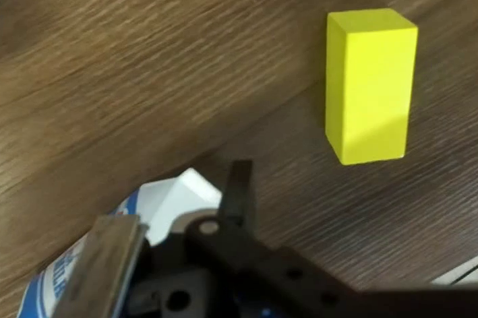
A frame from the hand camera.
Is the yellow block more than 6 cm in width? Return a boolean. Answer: false
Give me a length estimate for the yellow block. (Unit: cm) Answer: 6.3 cm
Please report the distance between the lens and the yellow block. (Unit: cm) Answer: 18.2 cm
